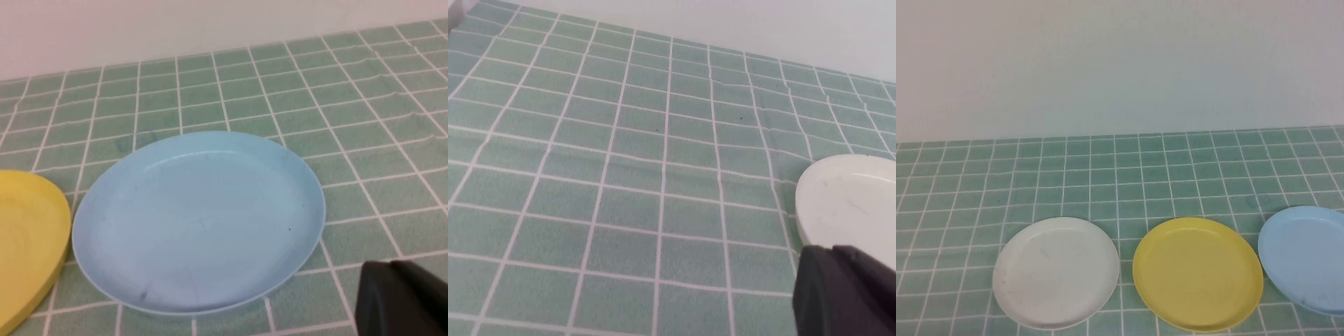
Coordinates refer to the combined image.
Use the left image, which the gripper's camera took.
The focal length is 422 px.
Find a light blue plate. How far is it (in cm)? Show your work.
Position in the image: (199, 220)
Edge pixels: (73, 244), (324, 202)
Size in the image = √((324 - 73)² + (244 - 202)²) = 254 px
True size ≈ 19.0 cm
Depth = focal length · true size / size in the image = 422 · 19.0 / 254 = 31.6 cm
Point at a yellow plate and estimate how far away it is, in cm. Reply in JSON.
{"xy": [27, 245], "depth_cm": 33.1}
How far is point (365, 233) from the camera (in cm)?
31.4
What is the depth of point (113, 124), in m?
0.441
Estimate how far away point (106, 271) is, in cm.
30.2
